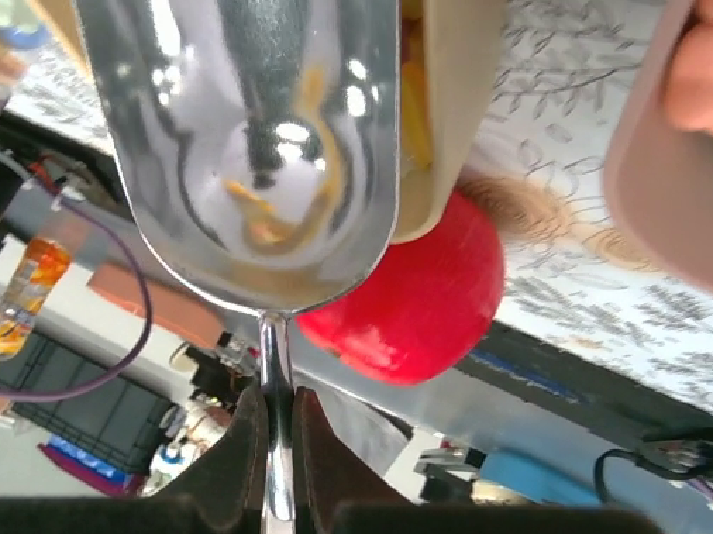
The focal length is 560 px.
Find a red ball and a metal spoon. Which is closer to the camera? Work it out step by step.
Red ball: pixel (427, 302), depth ≈ 16.9 cm
Metal spoon: pixel (250, 95), depth ≈ 10.2 cm
Comparison: 10.2 < 16.9
Closer: metal spoon
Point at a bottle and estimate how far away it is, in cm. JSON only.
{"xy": [2, 331], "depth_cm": 78.9}
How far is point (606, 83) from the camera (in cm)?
12.9
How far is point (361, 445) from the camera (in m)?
1.170
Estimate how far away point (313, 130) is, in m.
0.106
